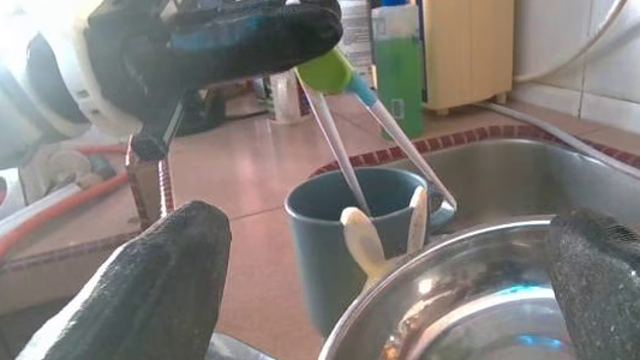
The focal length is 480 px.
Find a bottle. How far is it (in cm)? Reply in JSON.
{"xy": [394, 19], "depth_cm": 60.8}
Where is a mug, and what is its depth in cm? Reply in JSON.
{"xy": [332, 276], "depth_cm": 26.2}
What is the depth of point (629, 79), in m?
0.597
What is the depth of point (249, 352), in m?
0.189
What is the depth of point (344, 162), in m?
0.294
